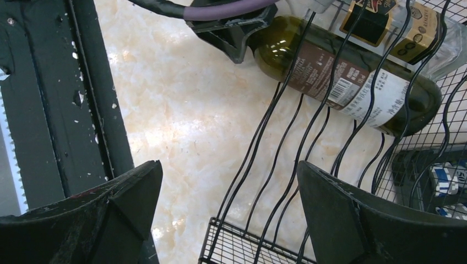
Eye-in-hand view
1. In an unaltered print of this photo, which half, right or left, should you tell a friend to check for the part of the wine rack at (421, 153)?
Right.
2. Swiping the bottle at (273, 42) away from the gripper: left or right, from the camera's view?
Right.
